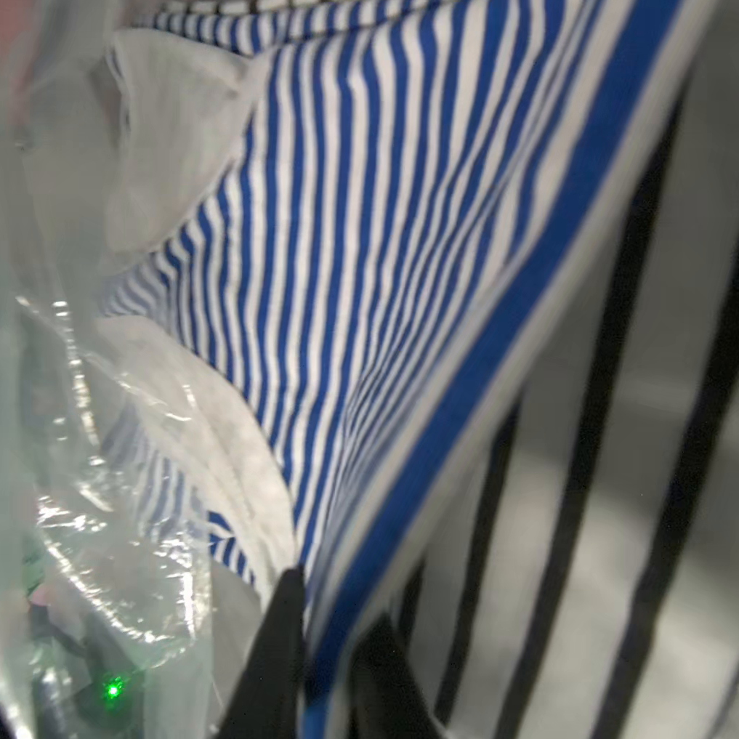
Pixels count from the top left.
Is the gap between the fingertips and the blue-and-white striped garment at x=368, y=275 smaller than 11 centimeters? Write 1 for yes and 0 for no.
1
